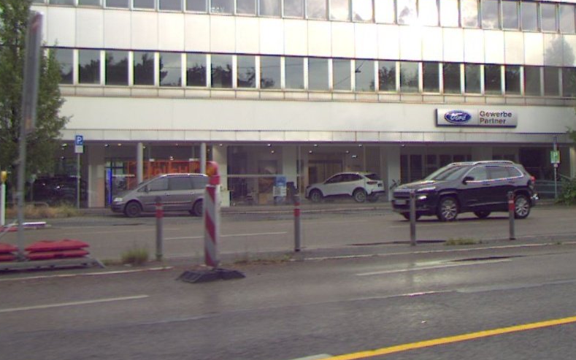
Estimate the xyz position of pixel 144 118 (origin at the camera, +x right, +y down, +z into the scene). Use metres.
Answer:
(-6.69, -2.75, 33.12)

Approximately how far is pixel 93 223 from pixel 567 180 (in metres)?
27.5

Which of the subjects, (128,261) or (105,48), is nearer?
(128,261)

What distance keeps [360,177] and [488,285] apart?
30621mm

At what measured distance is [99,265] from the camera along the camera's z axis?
387 inches

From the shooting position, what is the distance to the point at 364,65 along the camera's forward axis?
132ft

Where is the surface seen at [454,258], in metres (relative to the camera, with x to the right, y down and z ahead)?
(2.40, 1.09, 10.60)

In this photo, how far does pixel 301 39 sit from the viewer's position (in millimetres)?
35566

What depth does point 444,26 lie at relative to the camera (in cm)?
3805

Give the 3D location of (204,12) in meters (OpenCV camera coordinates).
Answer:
(-4.07, -7.71, 33.99)

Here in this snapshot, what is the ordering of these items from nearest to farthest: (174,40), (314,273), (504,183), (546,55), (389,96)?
(314,273) < (504,183) < (174,40) < (389,96) < (546,55)

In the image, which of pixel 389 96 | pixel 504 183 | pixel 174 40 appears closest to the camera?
pixel 504 183

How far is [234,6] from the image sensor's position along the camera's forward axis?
3475 cm

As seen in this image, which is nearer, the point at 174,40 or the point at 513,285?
the point at 513,285

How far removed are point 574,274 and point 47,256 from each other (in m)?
6.96

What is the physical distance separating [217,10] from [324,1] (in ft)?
18.8

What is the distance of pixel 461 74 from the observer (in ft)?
145

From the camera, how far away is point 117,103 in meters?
32.7

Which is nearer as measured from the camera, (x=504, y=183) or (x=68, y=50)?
(x=504, y=183)

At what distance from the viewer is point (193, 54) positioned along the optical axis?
3838cm

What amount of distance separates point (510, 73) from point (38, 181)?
3141cm

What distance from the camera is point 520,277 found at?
356 inches

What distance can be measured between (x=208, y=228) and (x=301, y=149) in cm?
3693
